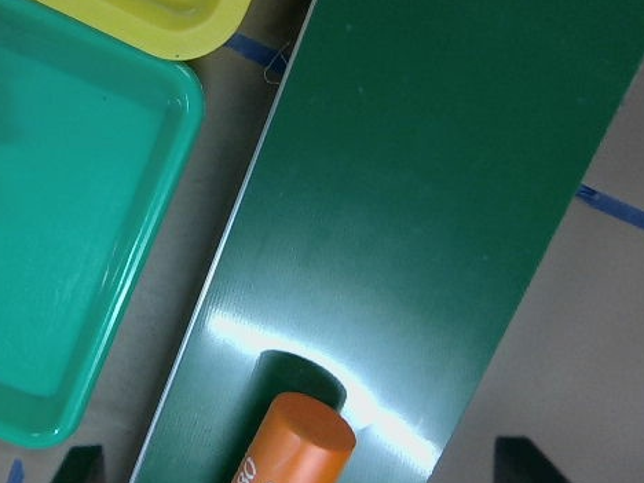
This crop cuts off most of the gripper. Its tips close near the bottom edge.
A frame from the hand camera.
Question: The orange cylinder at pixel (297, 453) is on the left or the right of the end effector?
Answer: Right.

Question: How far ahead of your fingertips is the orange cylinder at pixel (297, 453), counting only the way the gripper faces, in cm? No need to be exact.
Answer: About 13 centimeters.

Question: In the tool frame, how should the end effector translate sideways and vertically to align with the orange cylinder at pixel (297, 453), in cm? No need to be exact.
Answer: 1 centimeter to the right, 6 centimeters down.

